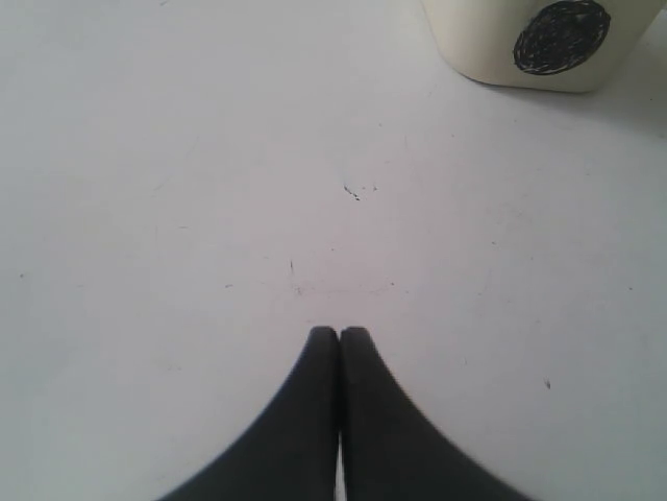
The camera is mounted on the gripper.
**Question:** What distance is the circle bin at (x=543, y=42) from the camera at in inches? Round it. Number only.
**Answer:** 17

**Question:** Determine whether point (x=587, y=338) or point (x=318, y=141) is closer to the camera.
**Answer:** point (x=587, y=338)

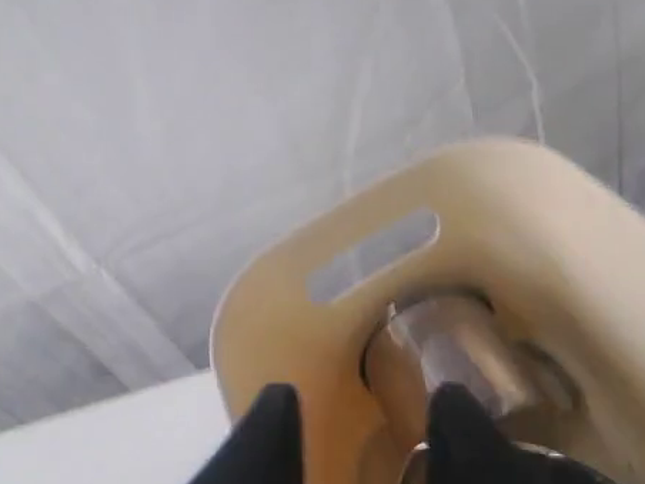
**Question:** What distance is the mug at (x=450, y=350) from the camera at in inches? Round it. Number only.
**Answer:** 14

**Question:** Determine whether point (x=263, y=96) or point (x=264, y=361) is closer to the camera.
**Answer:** point (x=264, y=361)

